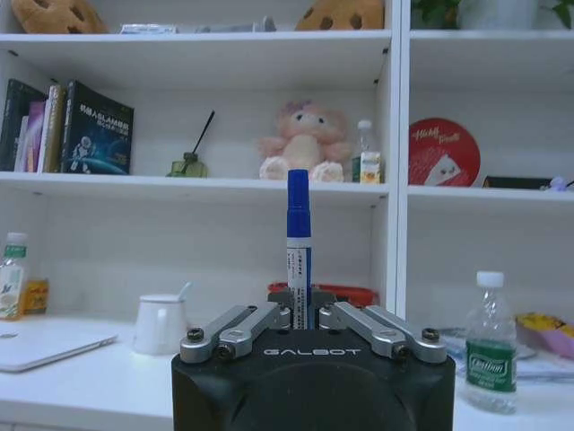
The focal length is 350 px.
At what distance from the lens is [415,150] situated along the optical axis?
828 mm

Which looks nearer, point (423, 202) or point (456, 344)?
point (456, 344)

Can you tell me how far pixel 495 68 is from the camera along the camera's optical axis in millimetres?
780

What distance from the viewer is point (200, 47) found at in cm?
77.0

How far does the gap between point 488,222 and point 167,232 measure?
0.819m

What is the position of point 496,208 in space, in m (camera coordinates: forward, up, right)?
(0.759, 0.021, 0.465)

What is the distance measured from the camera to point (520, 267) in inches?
32.99

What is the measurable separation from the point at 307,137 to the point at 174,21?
557mm

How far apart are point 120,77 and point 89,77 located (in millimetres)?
93

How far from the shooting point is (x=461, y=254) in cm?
85.7

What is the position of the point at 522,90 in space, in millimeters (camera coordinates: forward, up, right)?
(864, 319, 595)

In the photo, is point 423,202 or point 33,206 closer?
point 423,202

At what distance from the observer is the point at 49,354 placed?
511 mm

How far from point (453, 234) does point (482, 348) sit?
489mm

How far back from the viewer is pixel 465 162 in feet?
2.646

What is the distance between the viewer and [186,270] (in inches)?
36.21

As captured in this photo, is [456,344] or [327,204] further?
[327,204]

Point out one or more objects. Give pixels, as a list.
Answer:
- pen [300,241]
